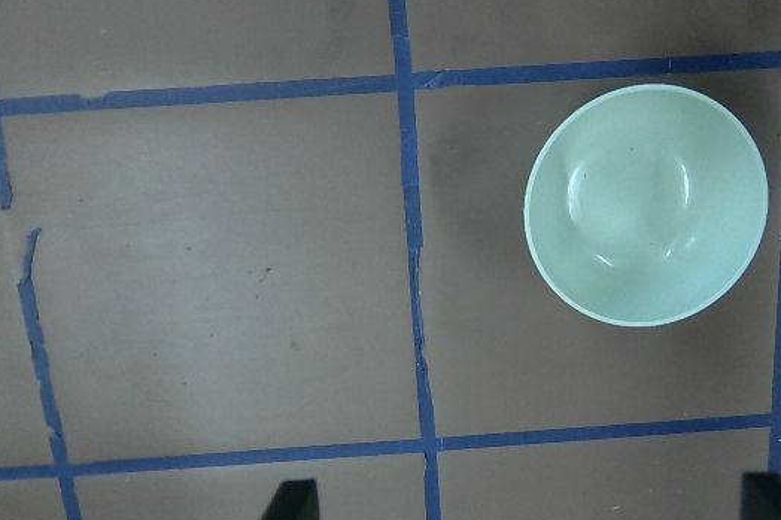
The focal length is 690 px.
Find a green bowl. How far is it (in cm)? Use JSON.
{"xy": [647, 195], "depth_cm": 43.2}
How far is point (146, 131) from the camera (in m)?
0.415
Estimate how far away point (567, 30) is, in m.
0.412
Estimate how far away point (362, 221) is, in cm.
43.3
